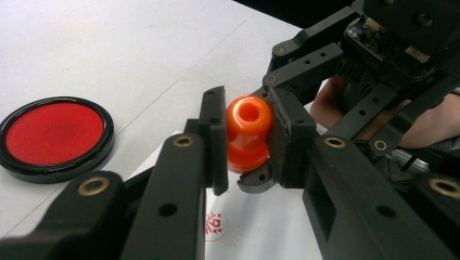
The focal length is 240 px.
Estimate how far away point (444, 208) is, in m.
0.05
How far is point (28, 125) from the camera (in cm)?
15.7
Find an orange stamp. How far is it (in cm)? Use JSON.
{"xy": [247, 133], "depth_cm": 9.5}
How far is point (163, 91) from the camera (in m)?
0.23
